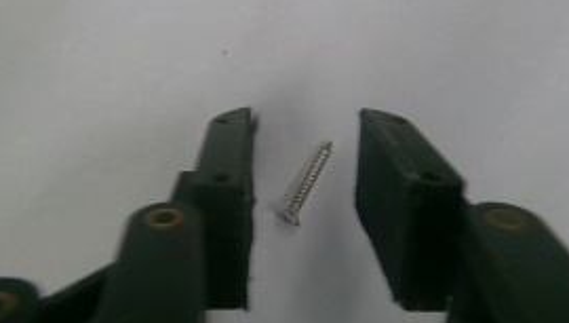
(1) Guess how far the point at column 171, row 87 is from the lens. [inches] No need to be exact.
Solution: About 5 inches.
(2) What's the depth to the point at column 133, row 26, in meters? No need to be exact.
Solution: Somewhere near 0.12 meters.
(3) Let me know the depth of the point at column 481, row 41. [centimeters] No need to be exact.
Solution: The camera is 14 centimeters from the point at column 481, row 41.
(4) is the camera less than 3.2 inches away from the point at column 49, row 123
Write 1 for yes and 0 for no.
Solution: 0
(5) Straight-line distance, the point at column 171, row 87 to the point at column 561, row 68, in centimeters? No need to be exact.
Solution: Approximately 12 centimeters.
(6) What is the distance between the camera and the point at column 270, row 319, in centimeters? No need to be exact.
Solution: About 12 centimeters.
